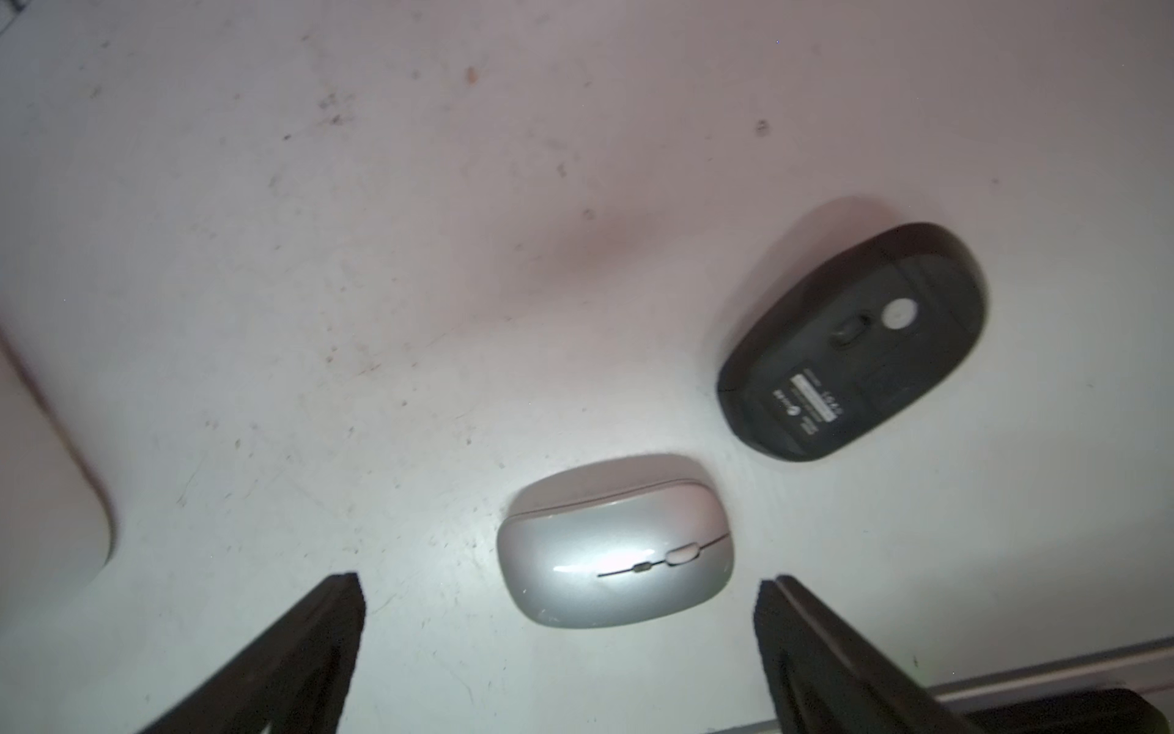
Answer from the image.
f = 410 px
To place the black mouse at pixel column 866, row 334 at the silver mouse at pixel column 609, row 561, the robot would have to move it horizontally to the left in the image.
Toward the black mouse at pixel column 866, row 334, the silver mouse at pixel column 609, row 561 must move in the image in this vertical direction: up.
